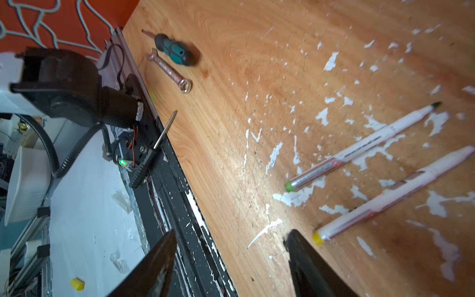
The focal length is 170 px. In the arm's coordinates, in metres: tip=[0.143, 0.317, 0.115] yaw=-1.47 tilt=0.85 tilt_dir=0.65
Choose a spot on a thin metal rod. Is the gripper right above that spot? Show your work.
Thin metal rod: at (165, 129)
Where the gripper would land: (278, 212)
Error right in the picture ≈ -0.184 m
Error up in the picture ≈ 0.116 m
Picture right, in the arm's axes = (cos(yaw), sin(yaw)) = (cos(-1.47), sin(-1.47)) = (0.101, -0.995)
Picture up, in the arm's axes = (-sin(yaw), cos(yaw)) = (0.995, 0.101)
Move = error right * picture right + error up * picture up = -0.184 * (0.101, -0.995) + 0.116 * (0.995, 0.101) = (0.097, 0.195) m
Target = tip + move = (0.143, 0.317) + (0.097, 0.195) = (0.240, 0.512) m
Distance to move = sqrt(0.097^2 + 0.195^2) = 0.218 m
Lined up (within 0.02 m)? 0.218 >= 0.02, so no
